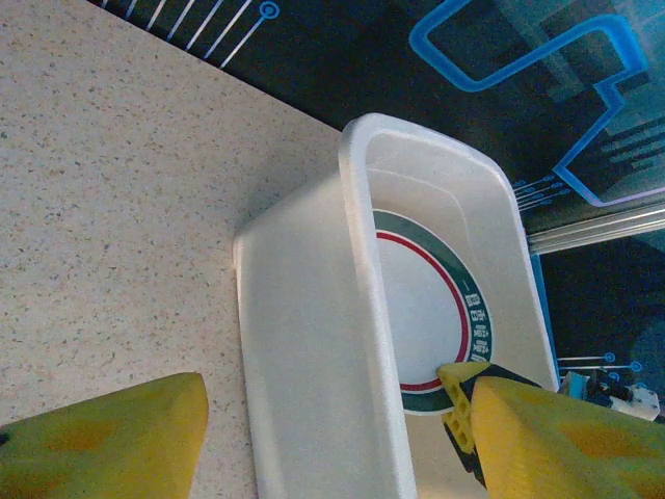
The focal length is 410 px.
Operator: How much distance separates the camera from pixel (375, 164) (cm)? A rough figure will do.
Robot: 31
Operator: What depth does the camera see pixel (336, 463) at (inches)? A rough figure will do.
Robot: 10
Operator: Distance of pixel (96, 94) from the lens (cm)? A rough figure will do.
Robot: 32
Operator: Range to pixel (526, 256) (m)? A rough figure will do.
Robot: 0.38
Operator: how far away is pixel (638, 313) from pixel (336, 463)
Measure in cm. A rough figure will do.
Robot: 77
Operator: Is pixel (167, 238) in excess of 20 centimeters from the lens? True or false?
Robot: True.
